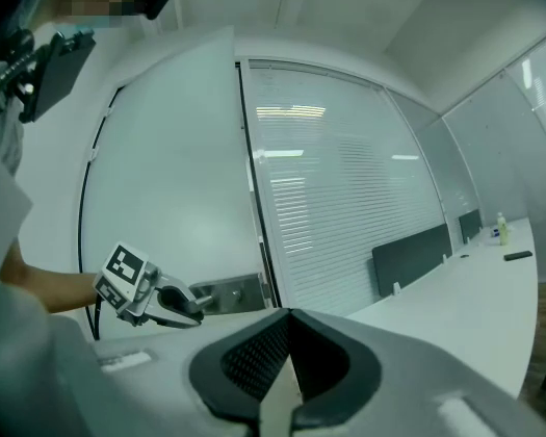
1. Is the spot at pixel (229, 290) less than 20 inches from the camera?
yes
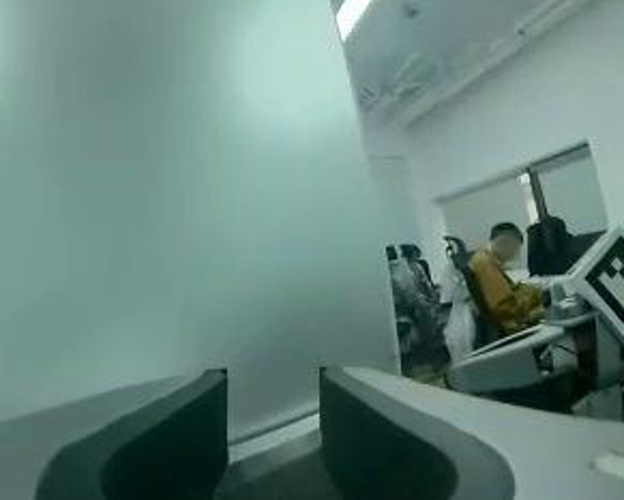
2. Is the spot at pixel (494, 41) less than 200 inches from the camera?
yes
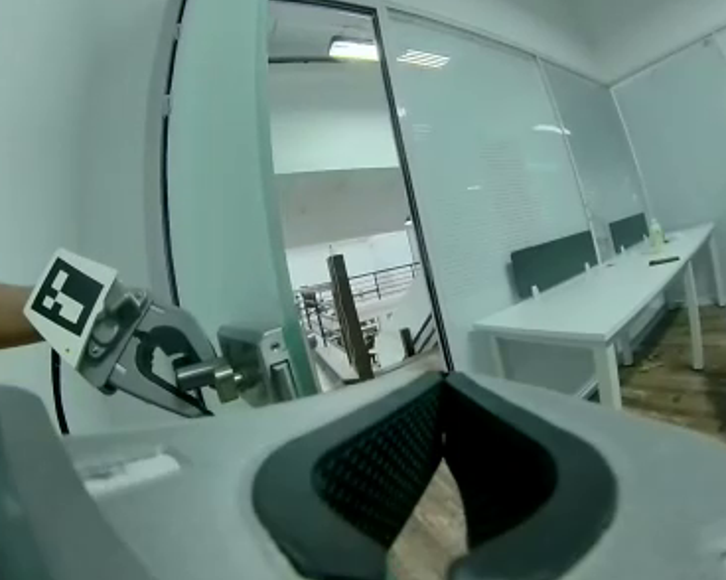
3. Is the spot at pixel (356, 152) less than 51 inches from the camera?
no
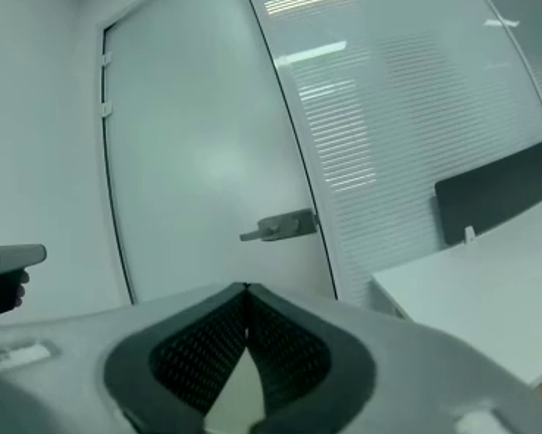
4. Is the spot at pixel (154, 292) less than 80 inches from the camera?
yes
